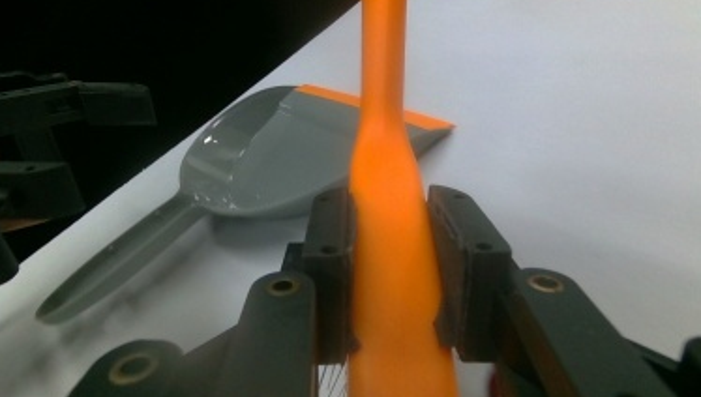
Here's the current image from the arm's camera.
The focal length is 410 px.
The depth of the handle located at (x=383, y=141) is 0.098 meters.
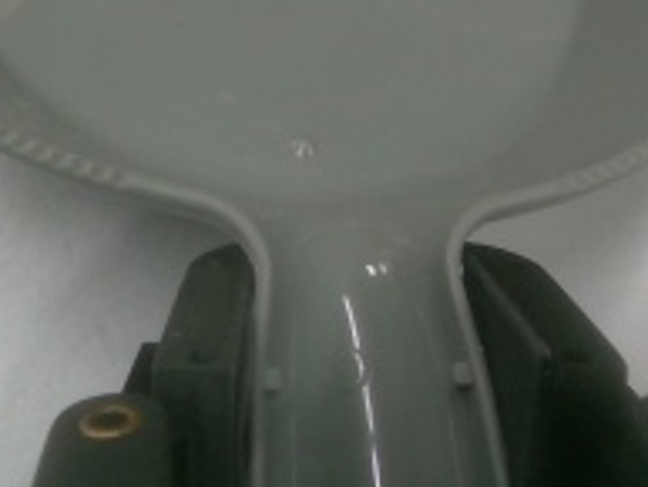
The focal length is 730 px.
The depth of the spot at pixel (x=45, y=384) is 0.121 meters.
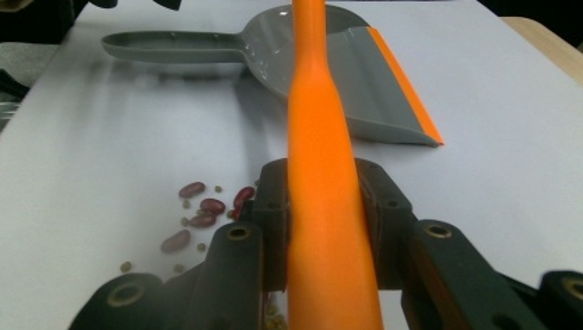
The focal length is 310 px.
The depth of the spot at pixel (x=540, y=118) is 0.260 meters.
